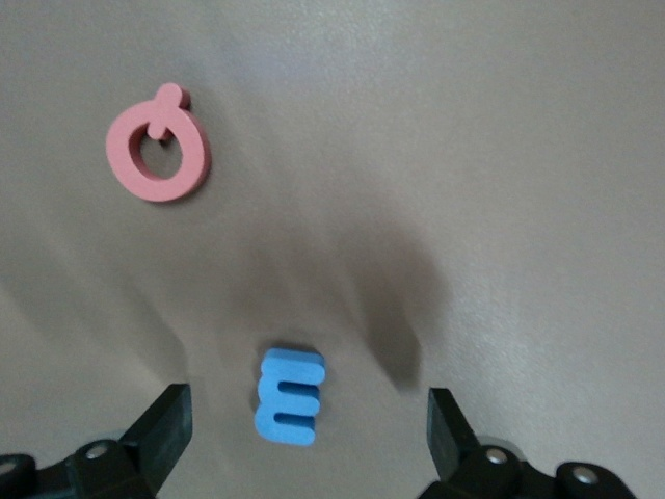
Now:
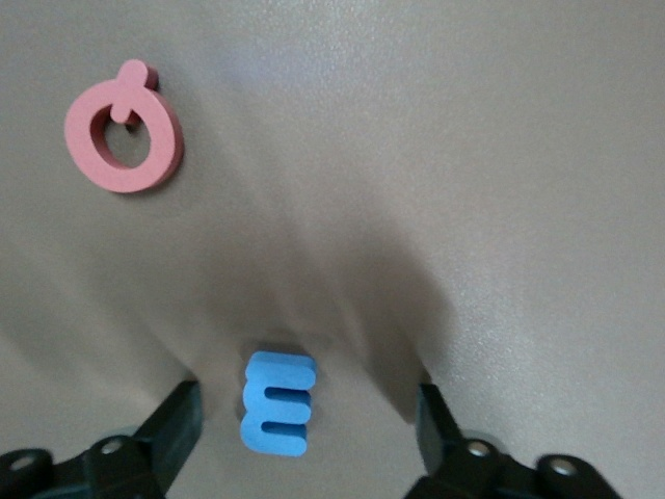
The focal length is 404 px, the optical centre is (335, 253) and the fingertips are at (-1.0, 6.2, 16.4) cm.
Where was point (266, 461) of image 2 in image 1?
[277, 449]
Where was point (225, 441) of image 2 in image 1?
[240, 430]
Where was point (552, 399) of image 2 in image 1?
[543, 400]
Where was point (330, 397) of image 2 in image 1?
[338, 392]
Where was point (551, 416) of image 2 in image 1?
[541, 415]
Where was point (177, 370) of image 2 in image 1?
[190, 361]
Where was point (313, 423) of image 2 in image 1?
[321, 416]
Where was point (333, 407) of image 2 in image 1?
[340, 401]
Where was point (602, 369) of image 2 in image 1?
[590, 374]
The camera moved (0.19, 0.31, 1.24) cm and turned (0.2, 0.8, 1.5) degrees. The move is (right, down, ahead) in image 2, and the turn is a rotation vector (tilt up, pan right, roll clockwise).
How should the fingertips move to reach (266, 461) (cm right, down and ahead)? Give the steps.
Same point in image 1: (277, 449)
Lens distortion: small
Without the rotation = (277, 449) rotated by (-0.2, -0.8, -1.5) degrees = (276, 453)
Disparity in x = 276 − 266 = 10 px
Pixels from centre = 276 − 335 = -59 px
Depth = (focal length × move right − pixels from centre × move ahead) / disparity = (404 × 0.19 − (-59) × 1.24) / 10 = (76.76 − (-73.16)) / 10 = 149.92 / 10 = 15.0 cm
Right of the camera = (x − centre x) × depth / focal length = (266 − 335) × 15.0 / 404 = -2.6 cm
Down from the camera = (y − centre y) × depth / focal length = (461 − 253) × 15.0 / 404 = 7.7 cm
Offset = (right, down, depth) − fingertips = (-2.6, 7.7, 15.0) − (-1.0, 6.2, 16.4) = (-1.6, 1.5, -1.4) cm
Between the fingers? maybe
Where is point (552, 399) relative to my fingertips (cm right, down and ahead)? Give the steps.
Same point in image 1: (543, 400)
Lens distortion: small
Without the rotation = (543, 400) rotated by (-0.2, -0.8, -1.5) degrees = (540, 395)
Disparity in x = 540 − 552 = -12 px
Pixels from centre = 540 − 335 = 205 px
Depth = (focal length × move right − pixels from centre × move ahead) / disparity = (404 × 0.19 − 205 × 1.24) / (-12) = (76.76 − 254.2) / (-12) = -177.44 / (-12) = 14.8 cm
Right of the camera = (x − centre x) × depth / focal length = (552 − 335) × 14.8 / 404 = 7.9 cm
Down from the camera = (y − centre y) × depth / focal length = (399 − 253) × 14.8 / 404 = 5.3 cm
Offset = (right, down, depth) − fingertips = (7.9, 5.3, 14.8) − (-1.0, 6.2, 16.4) = (8.9, -0.9, -1.6) cm
Between the fingers? no
